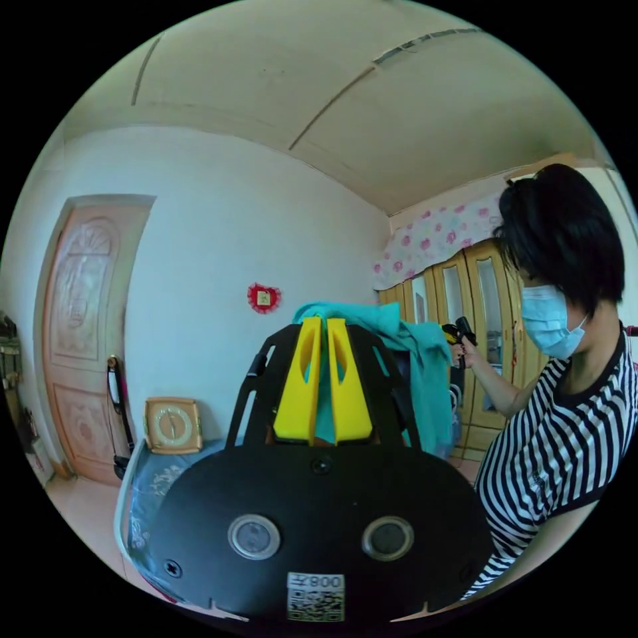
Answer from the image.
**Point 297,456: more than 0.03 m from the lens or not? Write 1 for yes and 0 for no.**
1

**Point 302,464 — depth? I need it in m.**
0.047 m

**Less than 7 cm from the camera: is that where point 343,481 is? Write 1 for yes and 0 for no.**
1

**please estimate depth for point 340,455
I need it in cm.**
5.0 cm

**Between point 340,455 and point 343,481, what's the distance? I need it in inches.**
0.3 in

